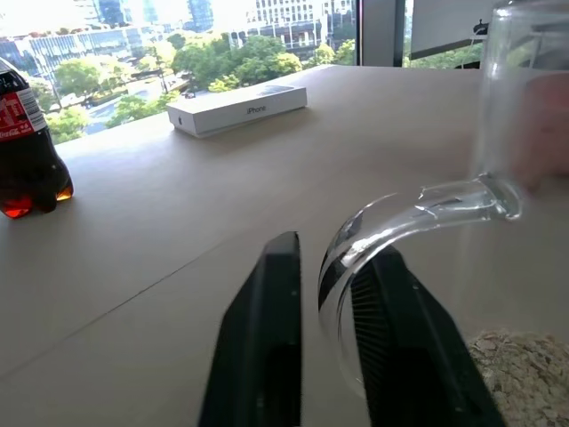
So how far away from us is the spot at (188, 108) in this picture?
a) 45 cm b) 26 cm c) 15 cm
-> a) 45 cm
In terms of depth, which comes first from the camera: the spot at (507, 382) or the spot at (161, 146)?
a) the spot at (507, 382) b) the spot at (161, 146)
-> a) the spot at (507, 382)
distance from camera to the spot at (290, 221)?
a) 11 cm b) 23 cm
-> b) 23 cm
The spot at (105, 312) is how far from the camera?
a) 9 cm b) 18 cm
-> b) 18 cm
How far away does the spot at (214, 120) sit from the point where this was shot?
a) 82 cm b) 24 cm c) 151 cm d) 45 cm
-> d) 45 cm
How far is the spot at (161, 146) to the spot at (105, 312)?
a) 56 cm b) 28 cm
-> b) 28 cm
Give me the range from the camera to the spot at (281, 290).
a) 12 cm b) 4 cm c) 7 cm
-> c) 7 cm
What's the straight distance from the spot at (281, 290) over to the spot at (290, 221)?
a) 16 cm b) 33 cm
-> a) 16 cm
